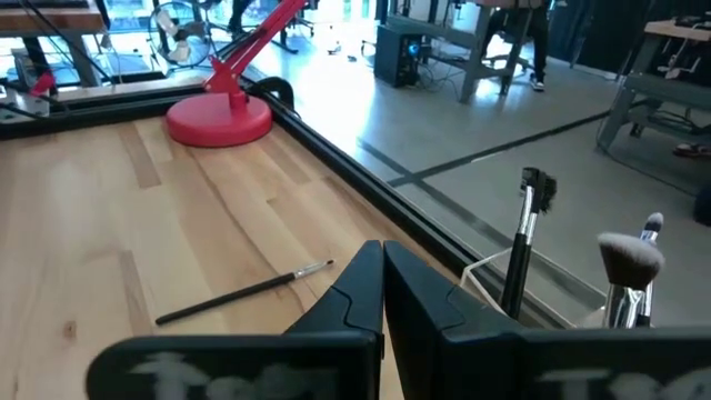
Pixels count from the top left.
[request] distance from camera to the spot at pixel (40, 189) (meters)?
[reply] about 0.380 meters
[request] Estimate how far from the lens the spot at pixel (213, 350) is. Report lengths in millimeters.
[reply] about 34 millimeters
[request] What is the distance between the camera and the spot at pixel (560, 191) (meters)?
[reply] about 2.062 meters
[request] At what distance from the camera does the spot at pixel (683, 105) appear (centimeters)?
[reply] about 205.9 centimeters
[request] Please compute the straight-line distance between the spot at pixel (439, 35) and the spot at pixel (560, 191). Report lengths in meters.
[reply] about 1.935 meters
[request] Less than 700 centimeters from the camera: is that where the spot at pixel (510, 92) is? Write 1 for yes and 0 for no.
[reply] 1
